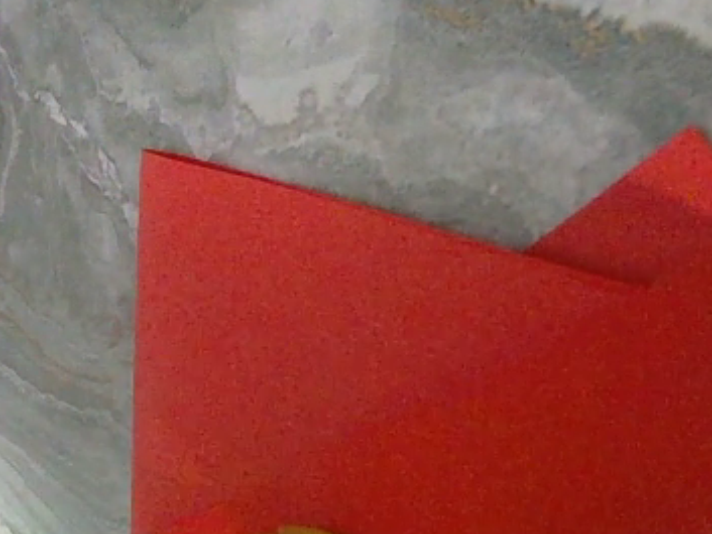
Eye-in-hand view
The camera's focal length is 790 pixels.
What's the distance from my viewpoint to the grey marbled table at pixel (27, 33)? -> 12.3 centimeters
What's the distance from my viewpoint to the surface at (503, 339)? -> 7.1 centimeters
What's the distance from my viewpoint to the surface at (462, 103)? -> 7.2 centimeters
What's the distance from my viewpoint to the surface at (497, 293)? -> 7.1 centimeters
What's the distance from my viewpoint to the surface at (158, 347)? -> 10.7 centimeters
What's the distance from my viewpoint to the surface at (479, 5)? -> 6.9 centimeters
